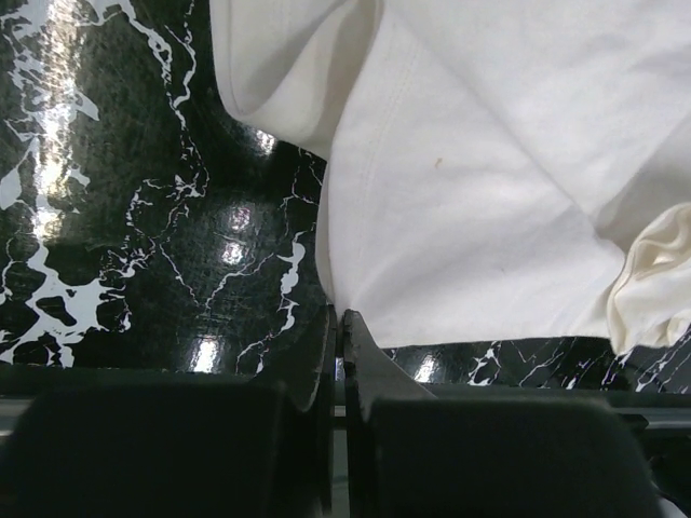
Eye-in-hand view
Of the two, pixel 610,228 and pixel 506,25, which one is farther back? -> pixel 610,228
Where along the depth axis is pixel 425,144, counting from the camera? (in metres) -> 0.171 meters
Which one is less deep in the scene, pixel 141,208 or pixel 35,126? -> pixel 35,126
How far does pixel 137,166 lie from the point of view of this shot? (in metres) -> 0.162 meters
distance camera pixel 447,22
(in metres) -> 0.159 meters
